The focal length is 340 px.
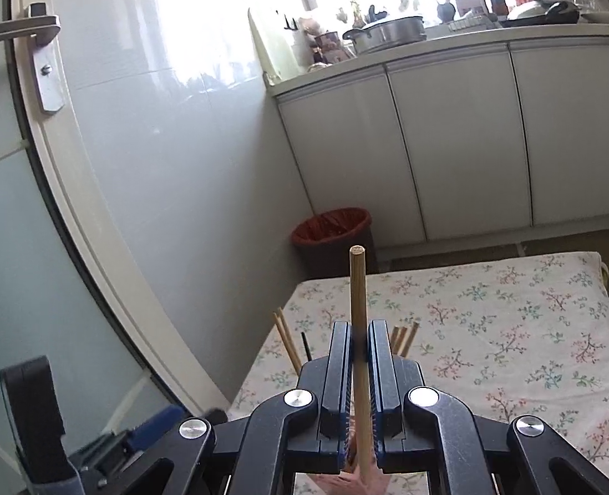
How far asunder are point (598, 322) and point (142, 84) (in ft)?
3.088

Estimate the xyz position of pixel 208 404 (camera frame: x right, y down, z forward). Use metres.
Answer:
(-0.174, 0.266, 0.531)

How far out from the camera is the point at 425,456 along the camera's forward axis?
0.063 m

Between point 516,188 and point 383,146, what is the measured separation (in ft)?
1.555

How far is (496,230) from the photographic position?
1.065 meters

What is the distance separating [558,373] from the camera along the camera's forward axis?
33.0cm

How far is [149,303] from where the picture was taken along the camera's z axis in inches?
18.55

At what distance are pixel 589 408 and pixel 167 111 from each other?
0.916 metres

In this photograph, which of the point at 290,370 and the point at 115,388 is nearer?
the point at 115,388

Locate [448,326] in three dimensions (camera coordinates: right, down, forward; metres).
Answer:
(0.225, 0.126, 0.495)

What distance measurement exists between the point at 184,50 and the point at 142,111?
0.239 metres

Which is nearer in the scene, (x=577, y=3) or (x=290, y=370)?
(x=290, y=370)

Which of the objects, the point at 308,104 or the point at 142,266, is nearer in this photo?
the point at 142,266

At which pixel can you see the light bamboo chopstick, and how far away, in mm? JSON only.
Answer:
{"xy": [358, 298], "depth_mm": 123}

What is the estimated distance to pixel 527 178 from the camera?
93.3cm

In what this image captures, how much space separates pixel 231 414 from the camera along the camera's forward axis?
49.2 cm

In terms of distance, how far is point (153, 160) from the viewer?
650mm

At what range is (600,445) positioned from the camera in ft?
0.715
